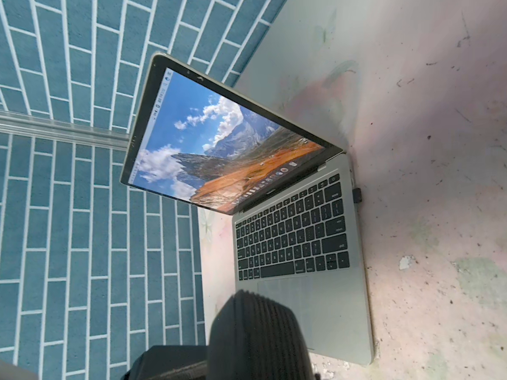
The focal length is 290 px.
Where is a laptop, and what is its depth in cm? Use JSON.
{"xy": [217, 153], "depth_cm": 34.7}
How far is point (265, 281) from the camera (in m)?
0.465
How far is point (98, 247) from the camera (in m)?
0.683
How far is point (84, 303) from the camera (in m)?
0.640
